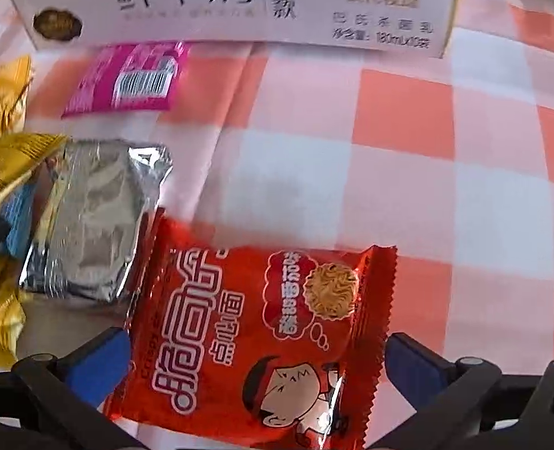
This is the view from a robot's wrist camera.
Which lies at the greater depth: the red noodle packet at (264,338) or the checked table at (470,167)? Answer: checked table
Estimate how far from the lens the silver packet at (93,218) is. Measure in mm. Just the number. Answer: 178
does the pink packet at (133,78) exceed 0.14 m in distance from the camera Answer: yes
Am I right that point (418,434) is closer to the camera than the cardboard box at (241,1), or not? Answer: yes
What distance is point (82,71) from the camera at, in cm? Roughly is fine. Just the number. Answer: 26
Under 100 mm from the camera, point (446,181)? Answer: no
